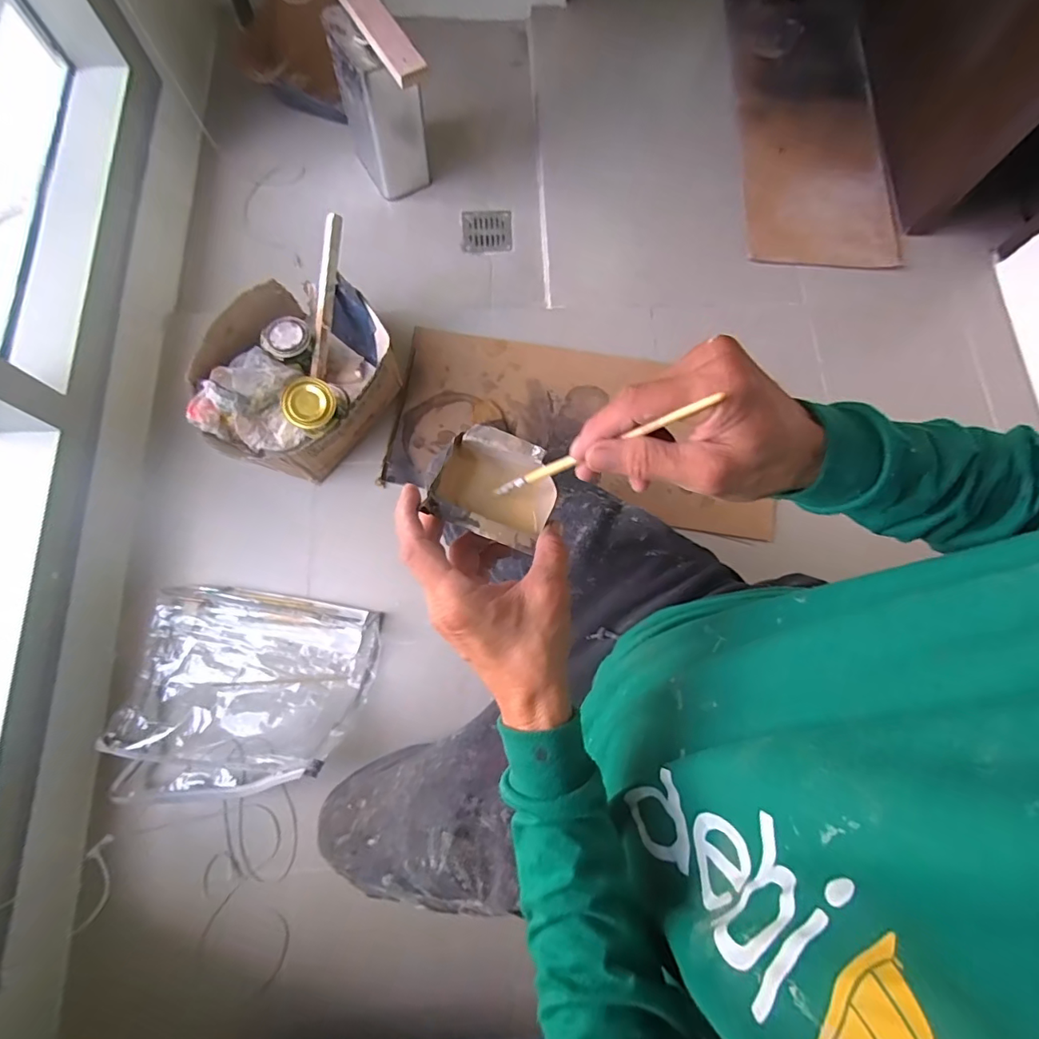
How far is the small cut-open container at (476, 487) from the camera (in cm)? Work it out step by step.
Endpoints: (441, 460), (552, 510)
True size ≈ 8.4 cm
Size in the image = sqrt((552 - 441)^2 + (510 - 460)^2) = 122 px
Focal length ≈ 510 px
Distance = focal length * true size / size in the image = 510 * 8.4 / 122 = 35.1 cm
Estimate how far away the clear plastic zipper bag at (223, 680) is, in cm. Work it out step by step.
Endpoints: (112, 798), (381, 616)
True size ≈ 45.7 cm
Size in the image = sqrt((381 - 112)^2 + (798 - 616)^2) = 325 px
Distance = focal length * true size / size in the image = 510 * 45.7 / 325 = 71.7 cm
